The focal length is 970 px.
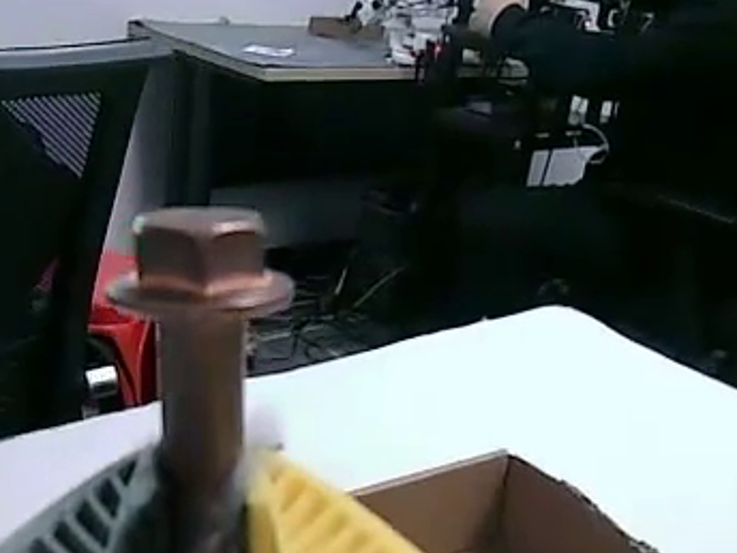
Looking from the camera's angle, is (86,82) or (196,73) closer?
(86,82)

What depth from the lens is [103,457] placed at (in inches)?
17.78

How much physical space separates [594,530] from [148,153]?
178.0 cm

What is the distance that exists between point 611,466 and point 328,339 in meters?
1.457

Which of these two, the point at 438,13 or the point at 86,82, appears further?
the point at 438,13

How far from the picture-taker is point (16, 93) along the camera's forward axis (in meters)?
0.507

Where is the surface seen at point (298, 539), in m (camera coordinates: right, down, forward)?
(-0.008, 0.029, 0.107)

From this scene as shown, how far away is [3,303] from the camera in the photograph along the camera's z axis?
0.555 m

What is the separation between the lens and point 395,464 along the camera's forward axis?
0.498 metres

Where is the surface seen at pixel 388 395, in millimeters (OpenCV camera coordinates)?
(12, 69, 566)

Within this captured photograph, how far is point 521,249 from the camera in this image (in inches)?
67.40

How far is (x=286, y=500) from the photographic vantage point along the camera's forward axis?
114mm

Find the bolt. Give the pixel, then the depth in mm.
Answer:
(198,455), 114 mm

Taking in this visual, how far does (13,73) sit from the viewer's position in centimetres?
50.1

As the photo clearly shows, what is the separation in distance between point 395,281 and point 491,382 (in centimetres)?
149.9

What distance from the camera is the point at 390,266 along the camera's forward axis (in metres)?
2.115

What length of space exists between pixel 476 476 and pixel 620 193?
1260 millimetres

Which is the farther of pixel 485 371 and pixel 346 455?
pixel 485 371
